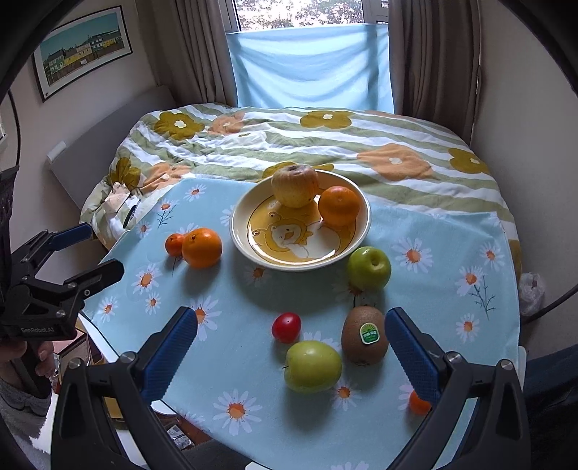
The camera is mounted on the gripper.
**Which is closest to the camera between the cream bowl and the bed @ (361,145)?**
cream bowl

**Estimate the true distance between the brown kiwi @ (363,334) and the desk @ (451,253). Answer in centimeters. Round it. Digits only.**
20

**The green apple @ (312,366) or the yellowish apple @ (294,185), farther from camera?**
yellowish apple

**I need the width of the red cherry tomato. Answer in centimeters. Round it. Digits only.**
3

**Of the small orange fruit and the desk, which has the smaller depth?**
small orange fruit

